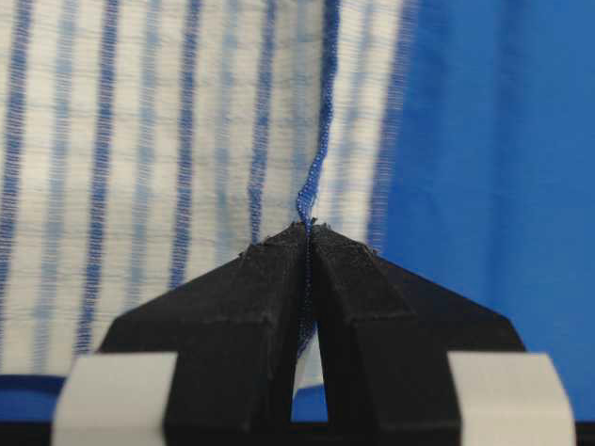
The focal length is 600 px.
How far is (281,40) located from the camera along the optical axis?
206 mm

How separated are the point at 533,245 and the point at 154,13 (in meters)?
0.155

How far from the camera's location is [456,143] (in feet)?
0.701

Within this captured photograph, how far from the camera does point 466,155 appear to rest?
0.214 m

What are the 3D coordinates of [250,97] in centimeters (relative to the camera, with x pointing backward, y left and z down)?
(-20.4, 1.6, -4.3)

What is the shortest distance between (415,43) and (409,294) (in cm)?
14.4

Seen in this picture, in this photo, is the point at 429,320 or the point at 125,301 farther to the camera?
the point at 125,301

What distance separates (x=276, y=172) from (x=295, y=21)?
5.3 centimetres

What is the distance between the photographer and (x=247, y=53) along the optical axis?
0.204 metres

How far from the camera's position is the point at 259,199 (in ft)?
0.663

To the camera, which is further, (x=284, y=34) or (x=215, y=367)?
(x=284, y=34)

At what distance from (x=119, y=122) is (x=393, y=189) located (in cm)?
9.6

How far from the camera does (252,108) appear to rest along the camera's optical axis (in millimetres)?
204

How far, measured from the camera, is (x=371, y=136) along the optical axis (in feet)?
0.680

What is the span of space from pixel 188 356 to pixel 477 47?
182mm

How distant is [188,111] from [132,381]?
14.4cm

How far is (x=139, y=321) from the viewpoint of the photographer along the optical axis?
8.1 cm

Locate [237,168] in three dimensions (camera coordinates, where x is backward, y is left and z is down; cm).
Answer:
(-20.2, 2.0, -1.8)

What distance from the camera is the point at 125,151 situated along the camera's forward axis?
198mm

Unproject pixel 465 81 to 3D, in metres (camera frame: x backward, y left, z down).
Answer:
(-0.216, -0.060, -0.051)
